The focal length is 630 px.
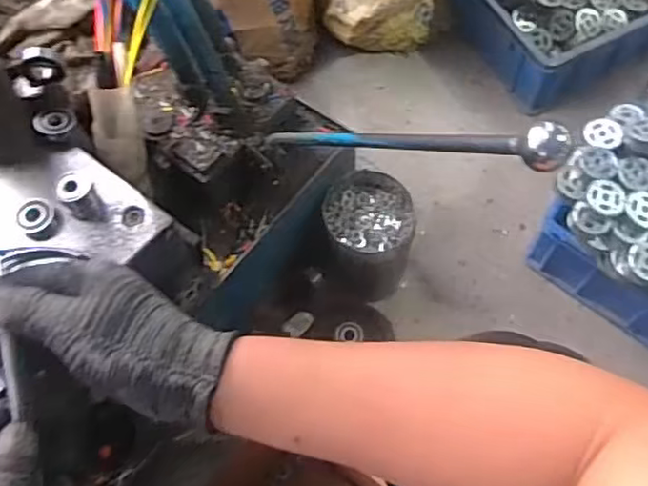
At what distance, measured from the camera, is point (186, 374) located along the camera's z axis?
1.196 ft

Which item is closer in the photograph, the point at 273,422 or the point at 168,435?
the point at 273,422

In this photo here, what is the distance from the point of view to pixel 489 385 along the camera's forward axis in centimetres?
35.8

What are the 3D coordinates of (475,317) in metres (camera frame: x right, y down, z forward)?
(0.250, 0.123, 1.015)

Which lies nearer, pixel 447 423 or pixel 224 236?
pixel 447 423

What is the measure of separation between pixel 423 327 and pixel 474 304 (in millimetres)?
99

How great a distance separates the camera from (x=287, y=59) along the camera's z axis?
1185 mm

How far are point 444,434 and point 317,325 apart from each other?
0.634 m

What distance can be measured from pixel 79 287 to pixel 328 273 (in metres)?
0.602

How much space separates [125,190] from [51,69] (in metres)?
0.135

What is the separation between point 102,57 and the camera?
25.92 inches

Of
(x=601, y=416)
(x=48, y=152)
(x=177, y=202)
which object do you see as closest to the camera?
(x=601, y=416)

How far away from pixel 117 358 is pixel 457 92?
0.990 m

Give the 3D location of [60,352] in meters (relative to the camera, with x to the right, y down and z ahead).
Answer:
(-0.144, 0.060, 0.362)

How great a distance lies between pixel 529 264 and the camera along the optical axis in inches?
40.66

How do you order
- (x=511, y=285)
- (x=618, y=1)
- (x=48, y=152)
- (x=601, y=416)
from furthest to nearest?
(x=618, y=1) > (x=511, y=285) > (x=48, y=152) > (x=601, y=416)

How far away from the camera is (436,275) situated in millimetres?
1046

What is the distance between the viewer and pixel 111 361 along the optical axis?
1.179 feet

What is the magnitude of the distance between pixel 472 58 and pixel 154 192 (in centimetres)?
76.5

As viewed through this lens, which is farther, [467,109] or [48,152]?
[467,109]

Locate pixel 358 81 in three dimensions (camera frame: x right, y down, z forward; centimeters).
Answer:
(7.5, -32.8, 127.1)

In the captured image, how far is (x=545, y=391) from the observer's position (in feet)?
1.141

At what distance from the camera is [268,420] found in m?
0.372
